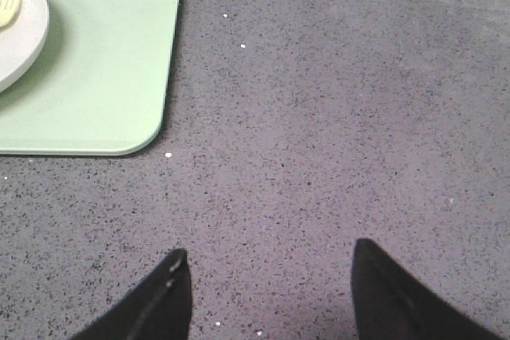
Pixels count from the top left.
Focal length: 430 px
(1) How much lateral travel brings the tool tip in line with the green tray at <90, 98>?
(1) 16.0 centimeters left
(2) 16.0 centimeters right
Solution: (1) 16.0 centimeters left
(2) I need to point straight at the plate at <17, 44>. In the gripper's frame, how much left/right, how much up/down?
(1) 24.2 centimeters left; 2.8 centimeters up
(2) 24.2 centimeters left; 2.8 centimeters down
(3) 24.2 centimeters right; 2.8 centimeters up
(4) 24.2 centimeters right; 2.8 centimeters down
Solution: (1) 24.2 centimeters left; 2.8 centimeters up
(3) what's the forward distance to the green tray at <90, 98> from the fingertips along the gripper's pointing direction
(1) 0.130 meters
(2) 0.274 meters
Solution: (2) 0.274 meters
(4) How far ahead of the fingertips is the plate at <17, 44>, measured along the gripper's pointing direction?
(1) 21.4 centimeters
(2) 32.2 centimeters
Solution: (2) 32.2 centimeters
